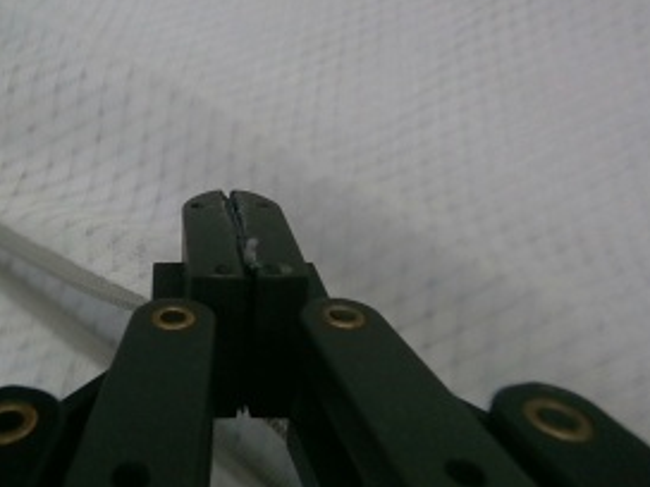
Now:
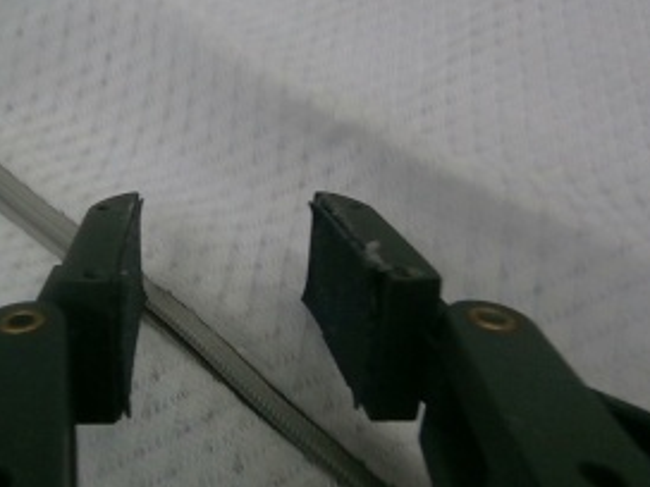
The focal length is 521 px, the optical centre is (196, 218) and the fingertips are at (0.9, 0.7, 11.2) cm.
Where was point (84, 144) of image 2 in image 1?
[61, 189]
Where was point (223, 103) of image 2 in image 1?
[198, 151]
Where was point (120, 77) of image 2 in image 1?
[94, 122]
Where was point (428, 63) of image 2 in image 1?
[401, 109]
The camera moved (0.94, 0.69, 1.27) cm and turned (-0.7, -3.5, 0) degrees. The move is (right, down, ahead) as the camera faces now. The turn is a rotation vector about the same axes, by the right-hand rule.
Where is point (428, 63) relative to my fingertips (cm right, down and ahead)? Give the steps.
In image 1: (401, 109)
Lens distortion: small
Without the rotation = (401, 109) rotated by (0.7, 3.5, 0) degrees = (439, 99)
Parallax in y = 99 - 63 = 36 px
Pixels from centre = 99 - 218 = -119 px
Depth = (focal length * move down - pixels from centre * move ahead) / parallax = (521 * 0.69 - (-119) * 1.27) / 36 = (359.49 - (-151.13)) / 36 = 510.62 / 36 = 14.2 cm
Right of the camera = (x - centre x) * depth / focal length = (428 - 196) * 14.2 / 521 = 6.3 cm
Down from the camera = (y - centre y) * depth / focal length = (63 - 218) * 14.2 / 521 = -4.2 cm
Offset = (right, down, depth) - fingertips = (6.3, -4.2, 14.2) - (0.9, 0.7, 11.2) = (5.4, -4.9, 3.0) cm
Between the fingers? no
